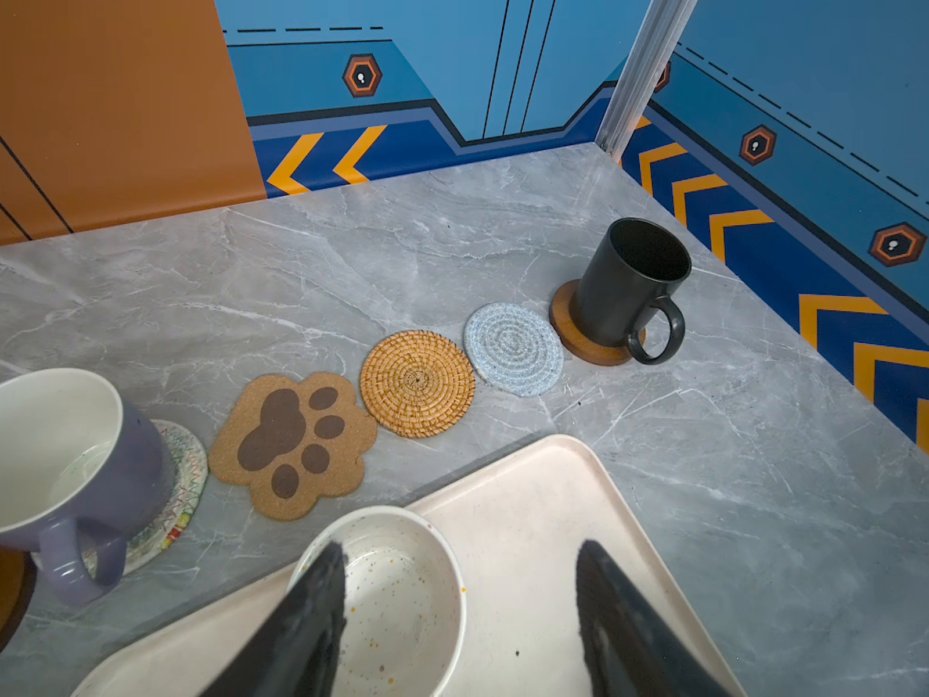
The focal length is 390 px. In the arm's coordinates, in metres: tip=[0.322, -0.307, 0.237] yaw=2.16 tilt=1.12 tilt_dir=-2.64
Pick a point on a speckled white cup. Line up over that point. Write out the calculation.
Speckled white cup: pixel (404, 599)
Spot straight below the gripper: (403, 628)
Offset right in the image ≈ 0.000 m
Offset up in the image ≈ 0.016 m
Image right, in the arm's axes = (cos(yaw), sin(yaw)) = (cos(2.16), sin(2.16)) = (-0.556, 0.831)
Image up, in the arm's axes = (-sin(yaw), cos(yaw)) = (-0.831, -0.556)
Move = offset right * image right + offset up * image up = 0.000 * (-0.556, 0.831) + 0.016 * (-0.831, -0.556) = (-0.013, -0.009) m
Target = tip + move = (0.322, -0.307) + (-0.013, -0.009) = (0.309, -0.316) m
Distance to move = sqrt((-0.013)^2 + (-0.009)^2) = 0.016 m
Lined up already (within 0.02 m)? 0.016 < 0.02, so yes
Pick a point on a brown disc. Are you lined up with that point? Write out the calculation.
Brown disc: pixel (416, 373)
Spot straight below the gripper: (403, 628)
Offset right in the image ≈ -0.003 m
Offset up in the image ≈ 0.187 m
Image right, in the arm's axes = (cos(yaw), sin(yaw)) = (cos(2.16), sin(2.16)) = (-0.556, 0.831)
Image up, in the arm's axes = (-sin(yaw), cos(yaw)) = (-0.831, -0.556)
Move = offset right * image right + offset up * image up = -0.003 * (-0.556, 0.831) + 0.187 * (-0.831, -0.556) = (-0.154, -0.106) m
Target = tip + move = (0.322, -0.307) + (-0.154, -0.106) = (0.168, -0.413) m
Distance to move = sqrt((-0.154)^2 + (-0.106)^2) = 0.187 m
Lined up (within 0.02 m)? 0.187 >= 0.02, so no
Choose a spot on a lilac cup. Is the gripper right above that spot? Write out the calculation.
Lilac cup: pixel (44, 470)
Spot straight below the gripper: (403, 628)
Offset right in the image ≈ -0.248 m
Offset up in the image ≈ 0.083 m
Image right, in the arm's axes = (cos(yaw), sin(yaw)) = (cos(2.16), sin(2.16)) = (-0.556, 0.831)
Image up, in the arm's axes = (-sin(yaw), cos(yaw)) = (-0.831, -0.556)
Move = offset right * image right + offset up * image up = -0.248 * (-0.556, 0.831) + 0.083 * (-0.831, -0.556) = (0.069, -0.252) m
Target = tip + move = (0.322, -0.307) + (0.069, -0.252) = (0.391, -0.559) m
Distance to move = sqrt(0.069^2 + (-0.252)^2) = 0.261 m
Lined up (within 0.02 m)? 0.261 >= 0.02, so no
